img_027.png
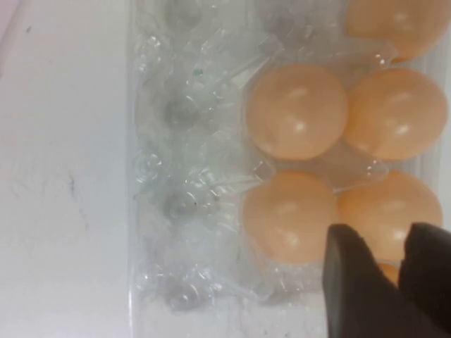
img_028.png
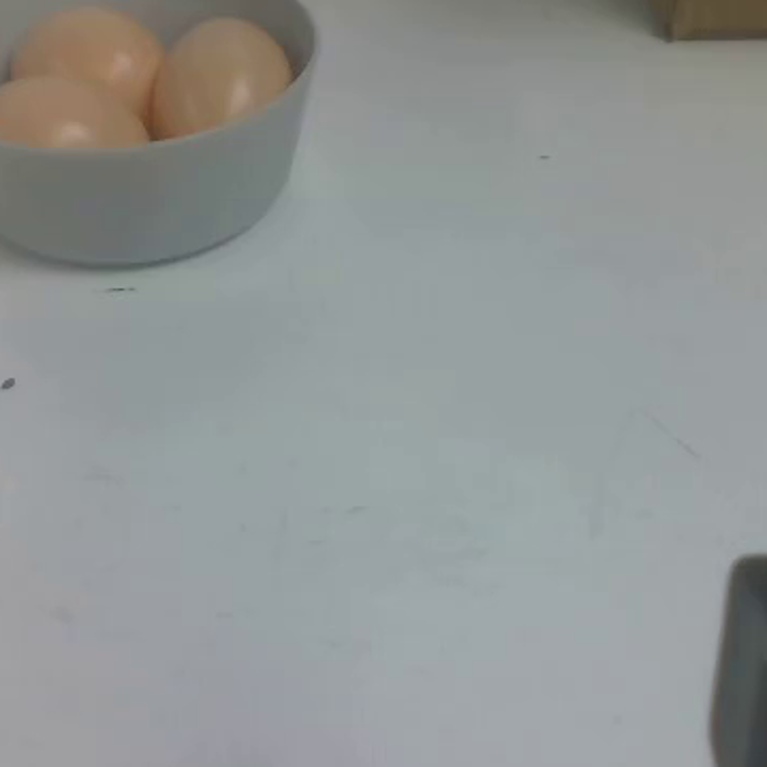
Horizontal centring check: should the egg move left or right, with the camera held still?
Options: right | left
right

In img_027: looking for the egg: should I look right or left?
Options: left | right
right

